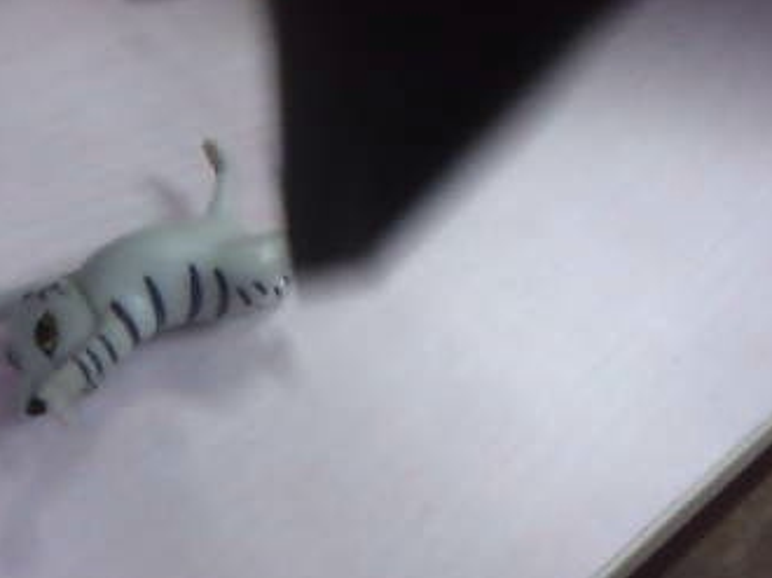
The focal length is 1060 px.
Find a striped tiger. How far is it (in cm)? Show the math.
Pixel: (197, 270)
Edges: (14, 365), (238, 225)
Apparent size = sqrt((238 - 14)^2 + (365 - 225)^2) = 264 px
Physical size ≈ 4.3 cm
Depth = focal length * physical size / apparent size = 1060 * 4.3 / 264 = 17.3 cm
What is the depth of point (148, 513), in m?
0.166
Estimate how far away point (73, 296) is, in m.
0.167
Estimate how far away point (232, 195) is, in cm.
20.5
